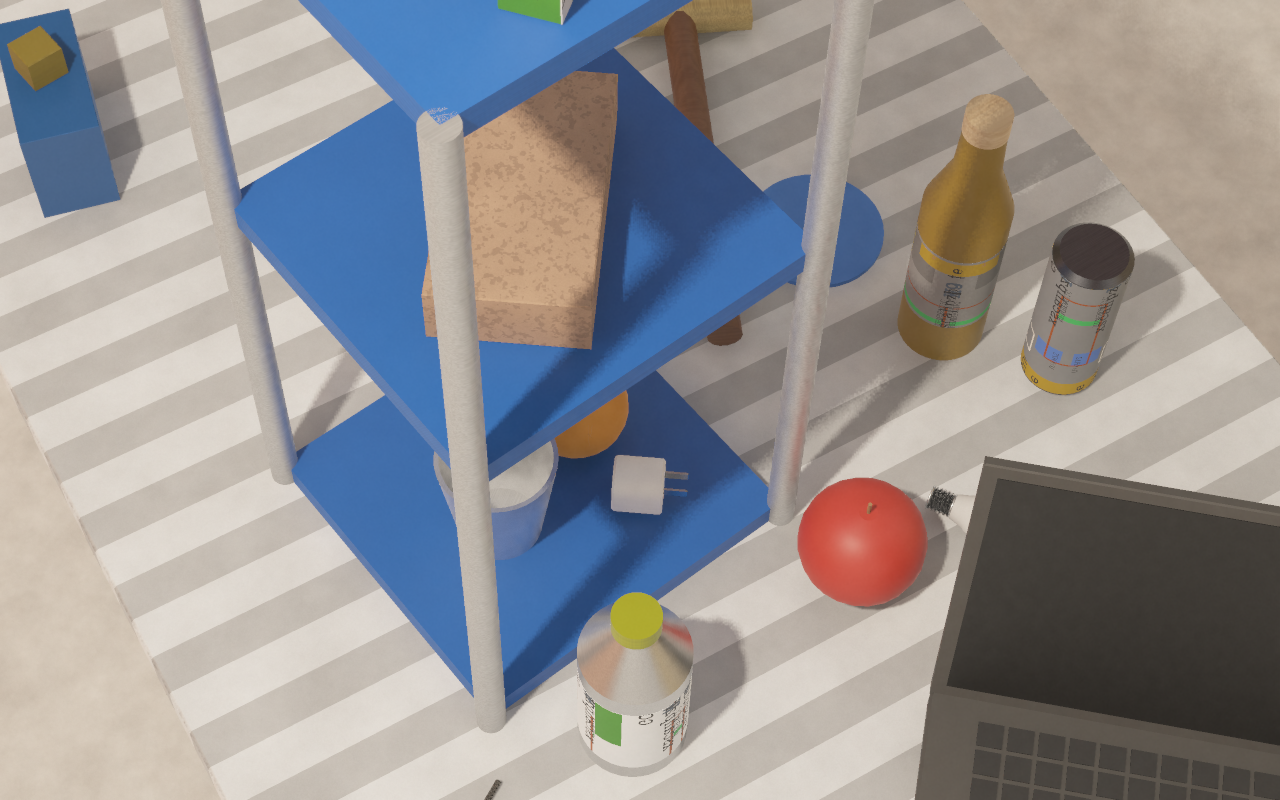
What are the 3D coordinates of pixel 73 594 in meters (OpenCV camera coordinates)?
(-0.624, 0.214, 2.490)

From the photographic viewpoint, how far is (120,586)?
1.458 meters

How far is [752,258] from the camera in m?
1.236

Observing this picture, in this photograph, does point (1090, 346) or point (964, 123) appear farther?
point (1090, 346)

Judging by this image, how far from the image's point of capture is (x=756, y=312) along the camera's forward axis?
1.582 meters

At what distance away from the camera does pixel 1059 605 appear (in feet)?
4.411

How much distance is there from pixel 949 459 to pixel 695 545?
190 mm

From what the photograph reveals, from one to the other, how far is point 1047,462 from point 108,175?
2.246ft

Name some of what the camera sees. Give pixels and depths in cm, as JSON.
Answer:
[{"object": "plug", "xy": [642, 484], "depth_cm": 144.5}, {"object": "can", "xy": [1076, 307], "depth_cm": 145.9}]

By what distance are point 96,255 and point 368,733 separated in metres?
0.422

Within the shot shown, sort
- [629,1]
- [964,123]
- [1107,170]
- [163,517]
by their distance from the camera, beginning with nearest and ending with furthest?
[629,1] < [964,123] < [163,517] < [1107,170]

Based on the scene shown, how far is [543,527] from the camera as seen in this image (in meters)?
1.468

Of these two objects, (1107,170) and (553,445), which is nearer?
(553,445)

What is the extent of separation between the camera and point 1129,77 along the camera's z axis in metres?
2.917

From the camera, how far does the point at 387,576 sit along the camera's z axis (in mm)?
1447

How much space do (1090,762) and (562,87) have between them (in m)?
0.529

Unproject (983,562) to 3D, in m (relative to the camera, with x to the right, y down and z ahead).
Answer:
(0.203, 0.096, 1.332)

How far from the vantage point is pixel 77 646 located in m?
2.457
